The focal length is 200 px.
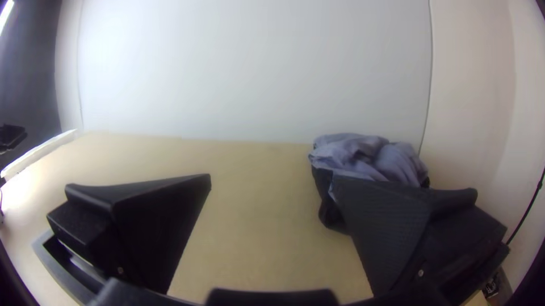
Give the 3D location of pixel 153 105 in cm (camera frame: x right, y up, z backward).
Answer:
(-49.6, 10.3, -69.7)

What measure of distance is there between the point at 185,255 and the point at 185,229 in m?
0.18

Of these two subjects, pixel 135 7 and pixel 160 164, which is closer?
pixel 160 164

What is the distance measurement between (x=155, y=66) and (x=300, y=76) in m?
0.56

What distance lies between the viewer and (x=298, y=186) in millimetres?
360

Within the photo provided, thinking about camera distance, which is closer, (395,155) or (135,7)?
(395,155)

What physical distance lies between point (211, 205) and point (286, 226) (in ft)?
0.43

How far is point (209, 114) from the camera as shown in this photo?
68.4 centimetres

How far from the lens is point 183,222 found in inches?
2.91

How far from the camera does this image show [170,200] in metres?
0.07

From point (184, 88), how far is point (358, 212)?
718 mm

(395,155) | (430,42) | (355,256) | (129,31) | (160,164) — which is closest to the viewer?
(355,256)

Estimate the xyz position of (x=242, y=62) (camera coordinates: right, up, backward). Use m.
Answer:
(-0.101, 0.227, -0.618)

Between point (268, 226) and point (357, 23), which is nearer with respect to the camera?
point (268, 226)

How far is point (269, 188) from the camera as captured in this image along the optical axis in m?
0.35

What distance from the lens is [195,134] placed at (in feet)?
2.34

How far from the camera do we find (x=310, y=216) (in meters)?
0.28

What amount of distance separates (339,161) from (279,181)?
0.14m

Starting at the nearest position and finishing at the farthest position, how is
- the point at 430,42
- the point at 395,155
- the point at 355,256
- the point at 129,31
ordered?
the point at 355,256 < the point at 395,155 < the point at 430,42 < the point at 129,31

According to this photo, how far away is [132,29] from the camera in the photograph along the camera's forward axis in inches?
23.95

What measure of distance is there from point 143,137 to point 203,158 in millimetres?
324

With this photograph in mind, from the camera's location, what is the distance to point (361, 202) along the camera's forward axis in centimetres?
7.7

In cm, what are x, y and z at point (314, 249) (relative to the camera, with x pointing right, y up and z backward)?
(5.4, -15.5, -21.5)
